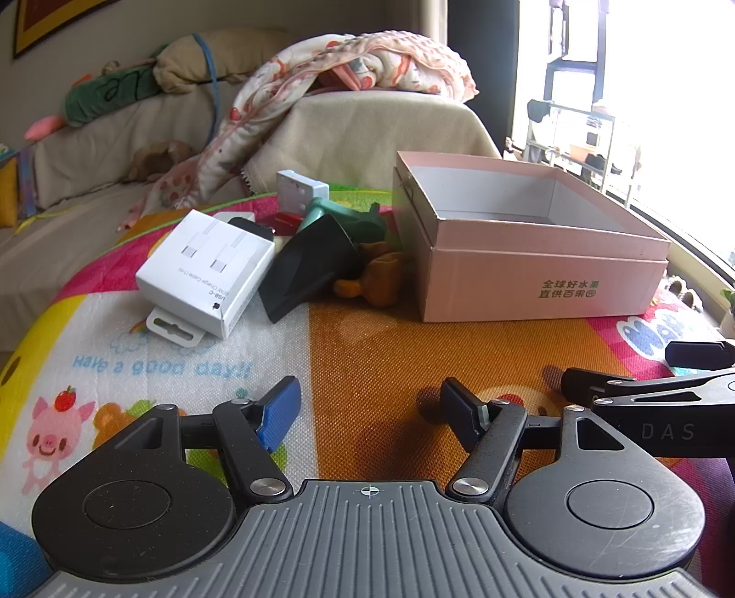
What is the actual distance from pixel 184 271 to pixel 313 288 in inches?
3.19

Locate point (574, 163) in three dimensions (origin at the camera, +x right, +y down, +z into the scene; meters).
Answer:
(1.552, -1.054, 2.102)

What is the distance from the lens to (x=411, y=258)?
0.817 ft

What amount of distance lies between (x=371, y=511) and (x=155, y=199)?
2.360 ft

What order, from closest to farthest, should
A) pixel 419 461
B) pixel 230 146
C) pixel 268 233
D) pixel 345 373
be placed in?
pixel 419 461 < pixel 345 373 < pixel 268 233 < pixel 230 146

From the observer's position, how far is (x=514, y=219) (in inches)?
14.31

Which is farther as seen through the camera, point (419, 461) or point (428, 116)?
point (428, 116)

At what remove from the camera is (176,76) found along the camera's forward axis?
2.405 feet

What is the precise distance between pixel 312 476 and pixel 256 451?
0.067m

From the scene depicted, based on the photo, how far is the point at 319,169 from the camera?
0.434m

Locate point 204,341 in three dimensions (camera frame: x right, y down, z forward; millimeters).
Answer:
(-99, 22, 191)

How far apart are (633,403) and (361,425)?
117mm

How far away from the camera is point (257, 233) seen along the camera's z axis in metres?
0.230

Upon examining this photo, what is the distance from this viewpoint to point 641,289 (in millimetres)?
204

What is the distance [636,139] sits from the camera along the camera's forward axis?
1.446m

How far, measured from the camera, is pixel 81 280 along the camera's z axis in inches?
9.46

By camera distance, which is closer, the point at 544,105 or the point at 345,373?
the point at 345,373

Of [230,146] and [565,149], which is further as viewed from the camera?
[565,149]

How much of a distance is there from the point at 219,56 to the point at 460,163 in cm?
89.9

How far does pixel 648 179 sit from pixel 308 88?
7.617ft

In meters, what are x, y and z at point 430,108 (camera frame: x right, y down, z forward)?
(0.083, -0.260, 0.401)

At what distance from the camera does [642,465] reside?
54 mm

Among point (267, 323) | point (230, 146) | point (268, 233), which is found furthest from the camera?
point (230, 146)
